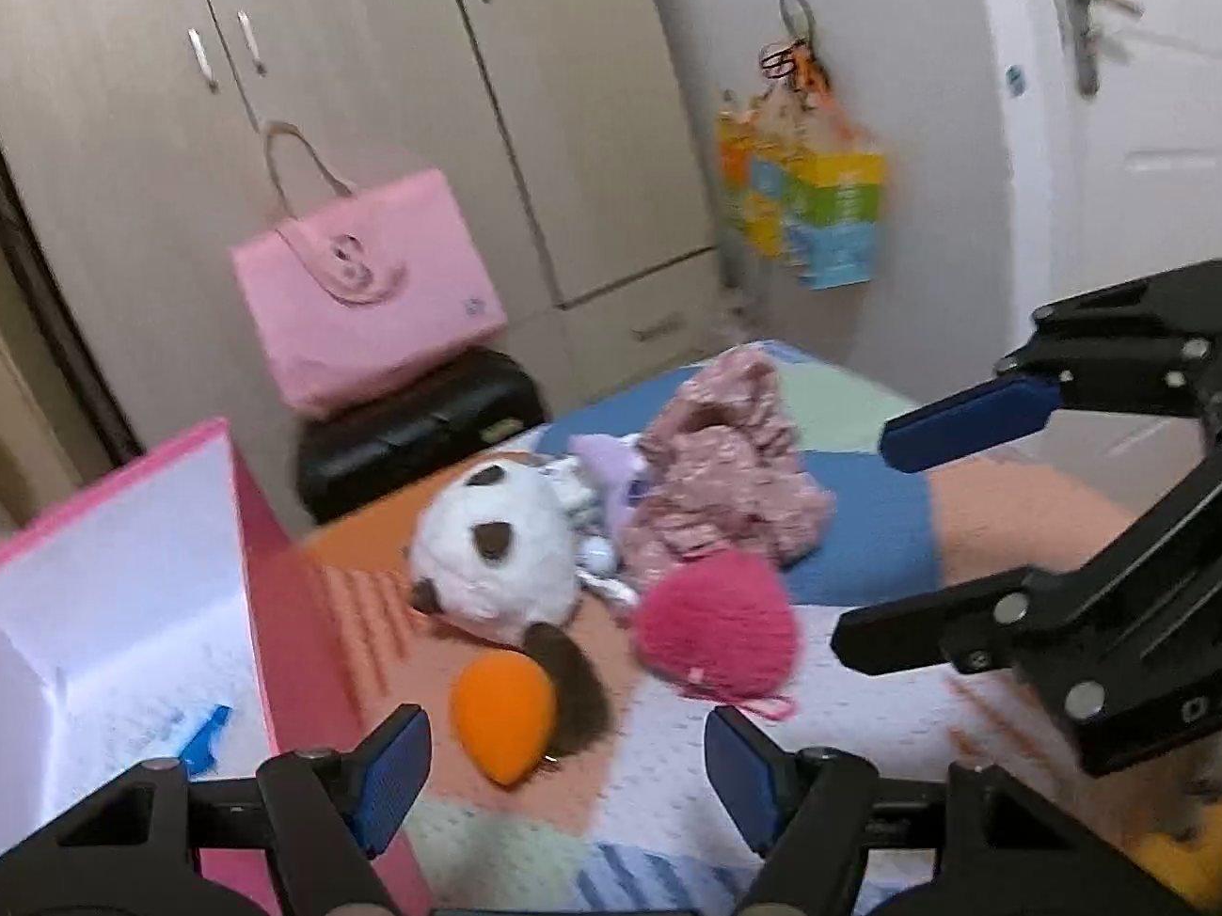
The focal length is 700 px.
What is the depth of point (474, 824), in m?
0.247
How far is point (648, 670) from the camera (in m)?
0.285
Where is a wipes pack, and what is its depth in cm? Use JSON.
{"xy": [203, 734], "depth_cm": 25.8}
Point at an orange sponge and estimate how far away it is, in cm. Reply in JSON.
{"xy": [502, 704], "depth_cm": 24.7}
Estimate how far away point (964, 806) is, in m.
0.079
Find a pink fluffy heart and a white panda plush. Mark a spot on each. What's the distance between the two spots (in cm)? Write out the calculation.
Pink fluffy heart: at (719, 629), depth ~ 25.3 cm
White panda plush: at (493, 549), depth ~ 28.2 cm
Gap in the image plane ~ 9.0 cm
Depth gap = 28.2 - 25.3 = 2.9 cm
Straight-line distance = sqrt(gap in the image plane**2 + depth gap**2) = sqrt(9.0**2 + 2.9**2) = 9.5 cm
